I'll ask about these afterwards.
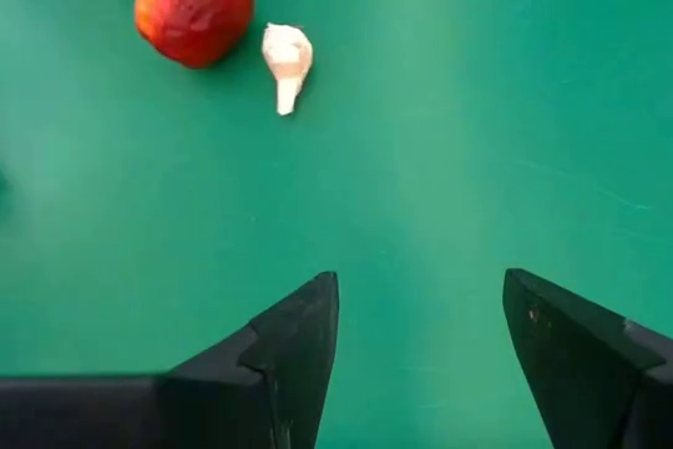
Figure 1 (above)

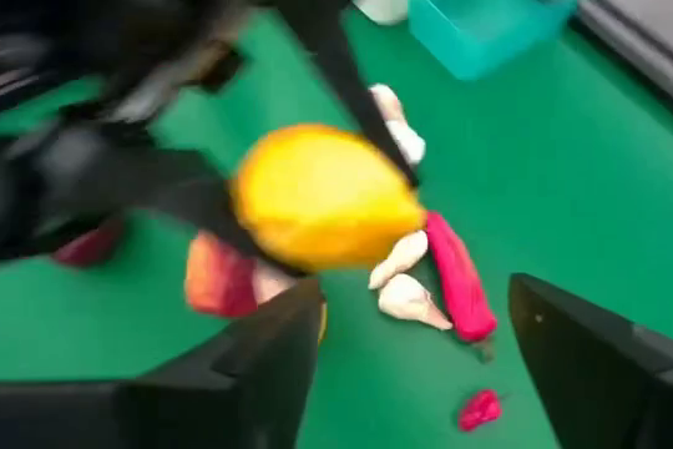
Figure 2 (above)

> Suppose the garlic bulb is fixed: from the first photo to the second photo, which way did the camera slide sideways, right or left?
Left
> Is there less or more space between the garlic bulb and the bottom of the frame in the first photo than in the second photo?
More
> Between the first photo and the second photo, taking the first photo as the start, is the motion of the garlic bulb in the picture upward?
No
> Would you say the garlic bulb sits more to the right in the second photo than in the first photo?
Yes
